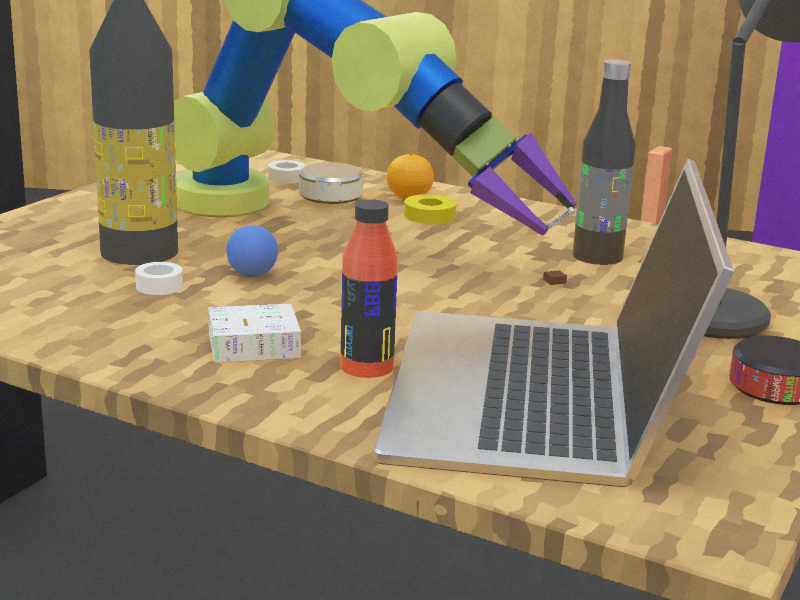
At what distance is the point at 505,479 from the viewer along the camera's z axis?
3.216 ft

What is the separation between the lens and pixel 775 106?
2.90 meters

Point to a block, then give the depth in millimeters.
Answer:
(555, 277), 1383 millimeters

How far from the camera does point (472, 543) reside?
8.046 feet

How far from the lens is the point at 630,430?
1.01 metres

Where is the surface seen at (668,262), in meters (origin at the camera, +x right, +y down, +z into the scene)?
(0.236, -0.033, 1.093)

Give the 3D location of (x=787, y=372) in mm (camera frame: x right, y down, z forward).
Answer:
(345, 65, 1110)

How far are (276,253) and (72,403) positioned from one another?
1.035 feet

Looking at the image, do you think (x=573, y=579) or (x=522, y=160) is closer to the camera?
(x=522, y=160)

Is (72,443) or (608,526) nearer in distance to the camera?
(608,526)

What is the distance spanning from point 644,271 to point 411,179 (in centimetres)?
51.0

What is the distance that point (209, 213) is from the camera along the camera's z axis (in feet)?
5.11

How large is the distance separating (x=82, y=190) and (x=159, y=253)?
0.992ft

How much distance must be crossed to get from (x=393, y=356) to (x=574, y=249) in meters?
0.40

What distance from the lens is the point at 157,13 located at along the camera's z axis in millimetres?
4257

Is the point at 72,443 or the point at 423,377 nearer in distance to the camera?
the point at 423,377

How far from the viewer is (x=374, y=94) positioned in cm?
132.9

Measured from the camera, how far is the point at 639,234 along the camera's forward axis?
156.2 centimetres
